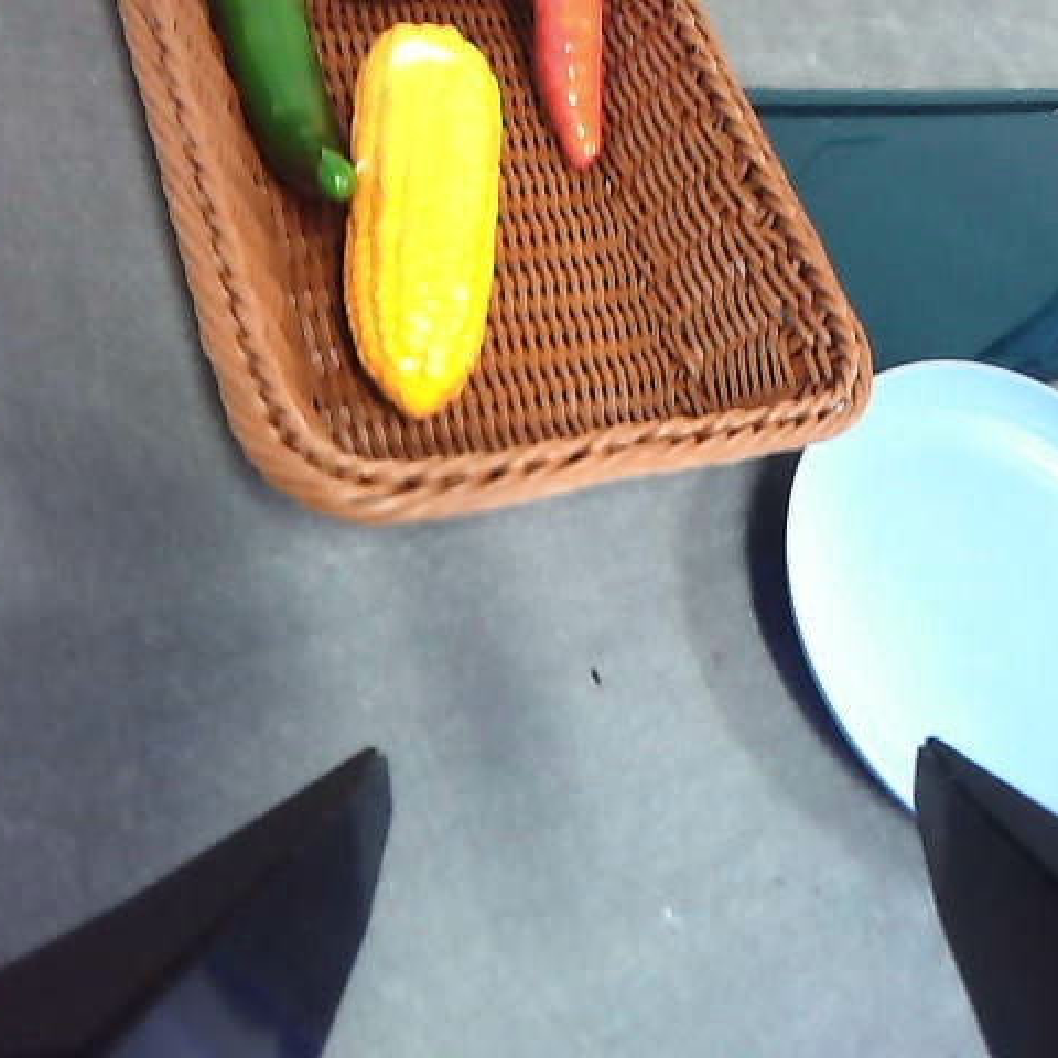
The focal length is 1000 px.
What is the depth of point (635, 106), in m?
0.388
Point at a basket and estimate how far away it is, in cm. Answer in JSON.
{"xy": [675, 329], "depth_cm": 37.0}
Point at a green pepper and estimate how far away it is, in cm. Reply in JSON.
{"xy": [274, 60], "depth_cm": 32.9}
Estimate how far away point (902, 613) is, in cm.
37.3
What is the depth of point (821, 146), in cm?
47.1
